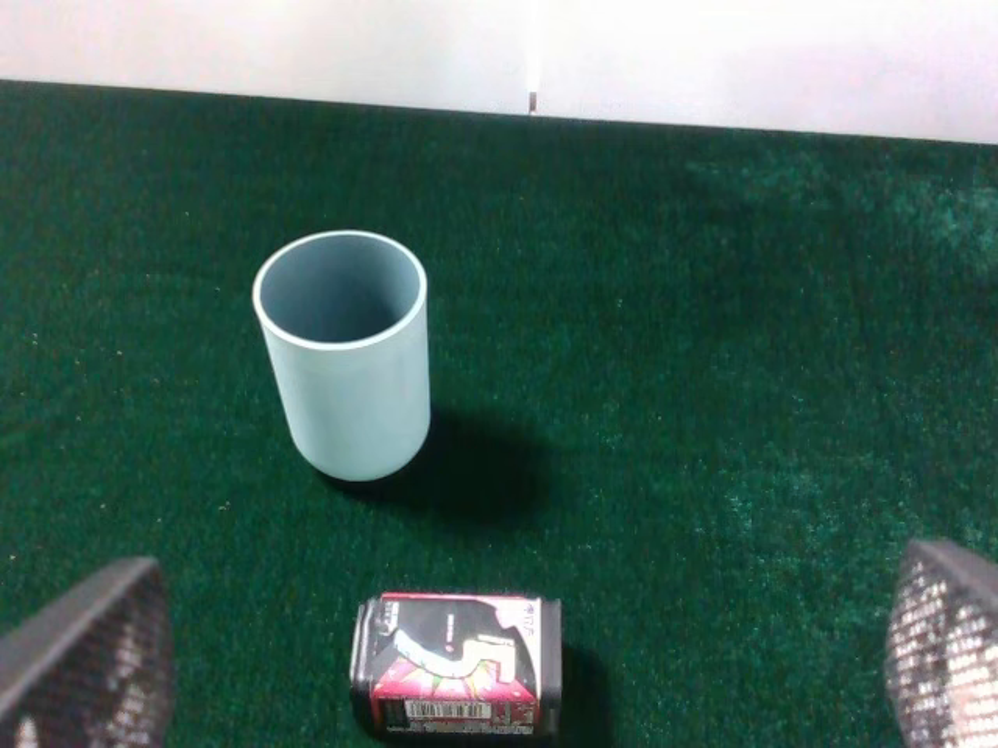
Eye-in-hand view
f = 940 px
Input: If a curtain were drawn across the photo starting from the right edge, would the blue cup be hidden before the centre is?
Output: no
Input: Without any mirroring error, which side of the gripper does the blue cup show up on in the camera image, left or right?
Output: left
